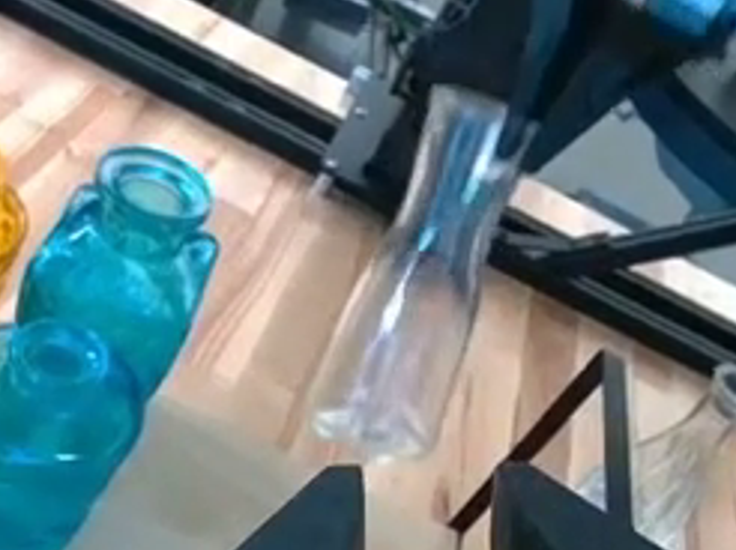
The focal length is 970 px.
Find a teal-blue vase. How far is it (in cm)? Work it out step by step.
Pixel: (124, 261)
Opposite edges: (65, 218), (198, 299)
Apparent size = √((198 − 65)² + (299 − 218)²) = 156 px
Real size ≈ 6.0 cm
Depth = focal length × real size / apparent size = 970 × 6.0 / 156 = 37.3 cm
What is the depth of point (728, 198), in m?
2.349
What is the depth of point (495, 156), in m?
0.355
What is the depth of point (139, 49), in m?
0.778
